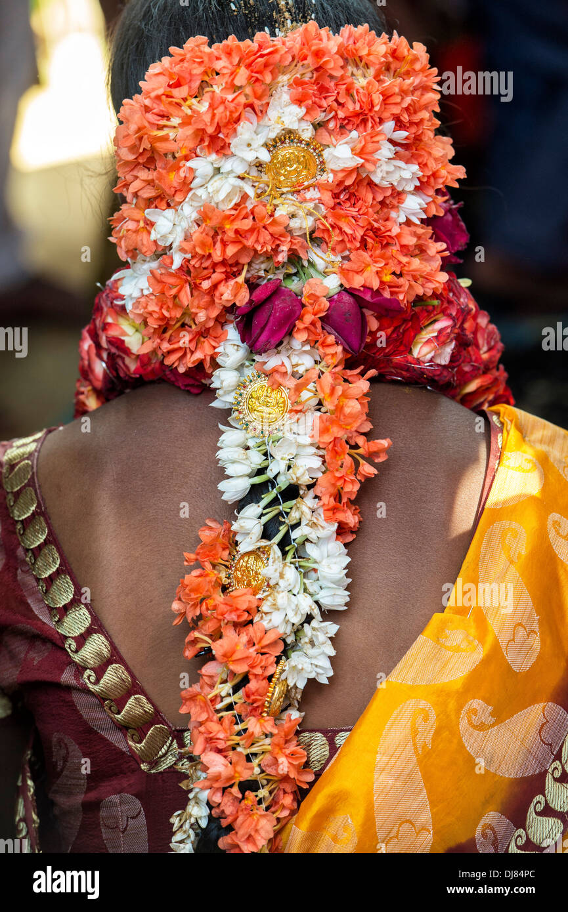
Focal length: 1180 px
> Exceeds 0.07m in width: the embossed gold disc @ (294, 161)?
no
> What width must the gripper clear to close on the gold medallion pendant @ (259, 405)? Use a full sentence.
The breadth of the gold medallion pendant @ (259, 405) is about 0.039m.
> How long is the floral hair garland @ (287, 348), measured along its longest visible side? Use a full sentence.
Based on the photo, the length of the floral hair garland @ (287, 348) is estimated at 0.501m.
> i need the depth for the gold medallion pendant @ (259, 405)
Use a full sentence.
The gold medallion pendant @ (259, 405) is at a depth of 0.712m.
